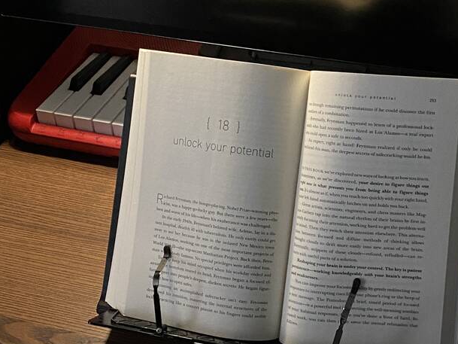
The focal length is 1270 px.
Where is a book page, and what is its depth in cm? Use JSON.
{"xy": [208, 193], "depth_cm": 101.9}
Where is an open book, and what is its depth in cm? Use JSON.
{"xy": [297, 202], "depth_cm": 101.5}
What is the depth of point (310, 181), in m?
1.01
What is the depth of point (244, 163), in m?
1.01
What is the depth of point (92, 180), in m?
1.23
